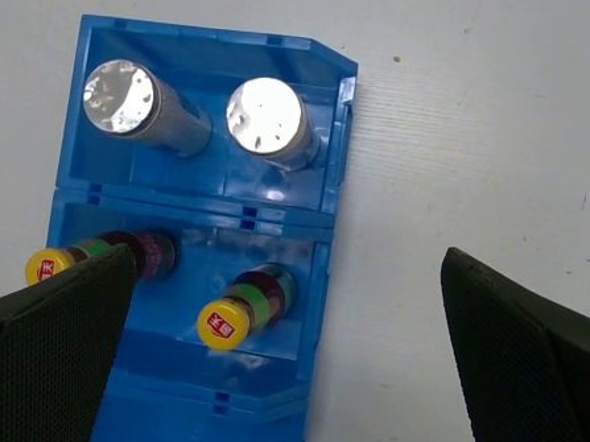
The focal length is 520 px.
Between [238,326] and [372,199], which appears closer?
[238,326]

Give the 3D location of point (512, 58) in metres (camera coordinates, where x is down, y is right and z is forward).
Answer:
(-0.161, 0.216, 0.498)

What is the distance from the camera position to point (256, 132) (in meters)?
0.38

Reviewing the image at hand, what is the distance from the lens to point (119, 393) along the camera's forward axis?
43.7 centimetres

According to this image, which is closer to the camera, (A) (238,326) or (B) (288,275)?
(A) (238,326)

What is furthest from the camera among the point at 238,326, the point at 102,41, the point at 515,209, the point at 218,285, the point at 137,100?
the point at 218,285

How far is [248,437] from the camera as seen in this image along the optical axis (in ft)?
1.75

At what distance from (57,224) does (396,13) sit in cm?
37.9

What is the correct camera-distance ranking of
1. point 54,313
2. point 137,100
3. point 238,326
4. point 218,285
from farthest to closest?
point 218,285 → point 137,100 → point 238,326 → point 54,313

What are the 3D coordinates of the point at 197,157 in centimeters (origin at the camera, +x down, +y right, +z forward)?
(-6.6, -10.2, 54.1)

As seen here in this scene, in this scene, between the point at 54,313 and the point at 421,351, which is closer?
the point at 54,313

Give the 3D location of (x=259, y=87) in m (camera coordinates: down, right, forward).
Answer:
(-0.098, -0.026, 0.377)

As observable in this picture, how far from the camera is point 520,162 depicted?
497 mm

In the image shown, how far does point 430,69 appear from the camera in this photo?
50.9 centimetres

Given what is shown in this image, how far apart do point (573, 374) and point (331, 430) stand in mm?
486

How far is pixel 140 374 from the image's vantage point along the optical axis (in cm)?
43.7

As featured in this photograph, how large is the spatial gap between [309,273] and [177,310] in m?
0.16

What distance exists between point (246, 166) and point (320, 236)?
12.9 cm

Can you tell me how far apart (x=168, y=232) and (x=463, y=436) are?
14.13 inches

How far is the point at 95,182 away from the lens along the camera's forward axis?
44.0cm

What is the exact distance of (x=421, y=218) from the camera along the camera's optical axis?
20.11 inches

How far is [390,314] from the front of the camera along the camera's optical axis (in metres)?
0.52

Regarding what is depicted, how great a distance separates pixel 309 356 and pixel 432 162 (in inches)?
8.72
